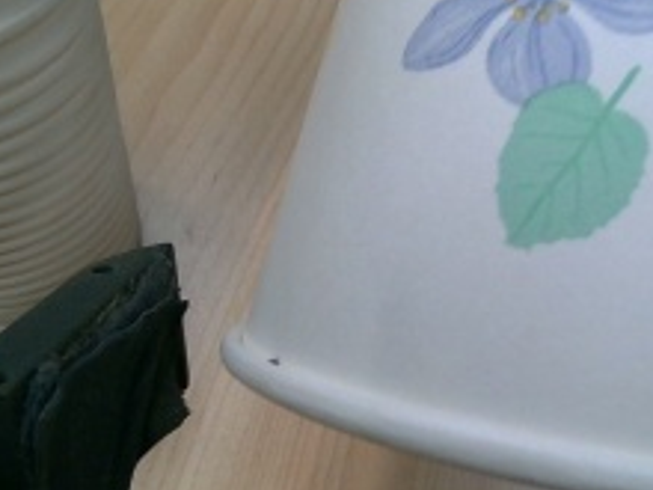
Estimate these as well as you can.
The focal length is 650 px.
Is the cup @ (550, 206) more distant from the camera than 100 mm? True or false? False.
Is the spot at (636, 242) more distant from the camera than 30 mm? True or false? True.
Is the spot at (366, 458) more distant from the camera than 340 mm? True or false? False.
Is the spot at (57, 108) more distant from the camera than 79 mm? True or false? True.
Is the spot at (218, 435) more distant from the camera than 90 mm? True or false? True.
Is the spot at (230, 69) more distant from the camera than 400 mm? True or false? False.
